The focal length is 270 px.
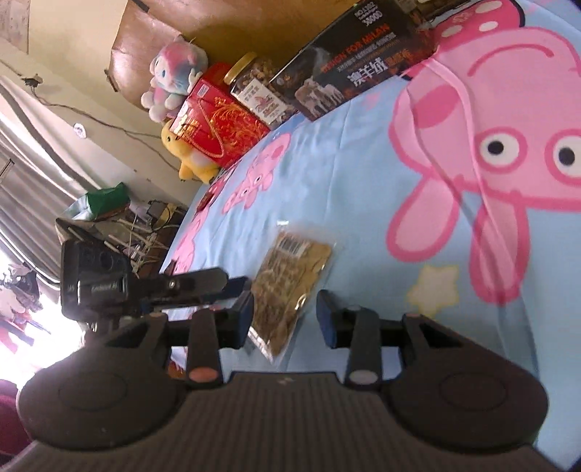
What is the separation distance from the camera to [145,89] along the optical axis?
0.67 m

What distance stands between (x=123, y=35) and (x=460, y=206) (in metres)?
0.85

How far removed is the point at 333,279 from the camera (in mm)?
158

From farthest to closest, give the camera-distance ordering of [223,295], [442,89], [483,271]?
1. [223,295]
2. [442,89]
3. [483,271]

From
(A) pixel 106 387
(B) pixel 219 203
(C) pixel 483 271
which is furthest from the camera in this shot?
(B) pixel 219 203

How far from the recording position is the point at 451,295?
0.315ft

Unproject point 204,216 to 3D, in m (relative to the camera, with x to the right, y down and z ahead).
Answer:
(-0.161, -0.032, 0.541)

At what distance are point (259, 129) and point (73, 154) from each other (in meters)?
0.87

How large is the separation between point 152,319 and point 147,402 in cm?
4.2

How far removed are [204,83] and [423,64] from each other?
42.9cm

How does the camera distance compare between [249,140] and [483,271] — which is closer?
[483,271]

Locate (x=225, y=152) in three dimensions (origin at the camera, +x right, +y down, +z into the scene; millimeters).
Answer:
(-141, -196, 632)

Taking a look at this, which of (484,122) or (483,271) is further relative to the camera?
(484,122)

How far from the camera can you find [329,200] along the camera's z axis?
0.668ft

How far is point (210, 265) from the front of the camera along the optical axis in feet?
1.15

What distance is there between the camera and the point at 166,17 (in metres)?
0.45

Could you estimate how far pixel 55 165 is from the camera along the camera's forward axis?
0.84 meters

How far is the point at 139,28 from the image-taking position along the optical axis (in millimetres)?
483

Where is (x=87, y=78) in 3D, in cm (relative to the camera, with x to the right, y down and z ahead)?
(-70.2, -55.1, 65.6)

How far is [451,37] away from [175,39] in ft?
1.98

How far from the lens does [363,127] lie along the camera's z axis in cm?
22.1

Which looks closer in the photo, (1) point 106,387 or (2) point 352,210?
(1) point 106,387

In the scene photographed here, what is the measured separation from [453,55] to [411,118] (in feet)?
0.29
